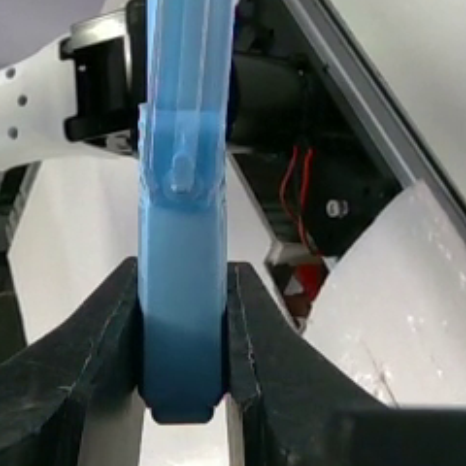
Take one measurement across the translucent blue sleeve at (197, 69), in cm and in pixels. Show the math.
Physical span ≈ 1.1 cm
Opposite edges: (151, 67), (230, 71)
Span in pixels = √((230 − 151)² + (71 − 67)²) = 79 px
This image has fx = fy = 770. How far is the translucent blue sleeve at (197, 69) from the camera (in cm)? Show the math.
Distance = focal length × physical span ÷ span in pixels = 770 × 1.1 ÷ 79 = 10.7 cm
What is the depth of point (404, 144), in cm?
41.6
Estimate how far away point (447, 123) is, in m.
0.393
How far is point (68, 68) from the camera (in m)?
0.416
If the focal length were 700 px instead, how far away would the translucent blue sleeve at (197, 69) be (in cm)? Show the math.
Distance = focal length × physical span ÷ span in pixels = 700 × 1.1 ÷ 79 = 9.7 cm
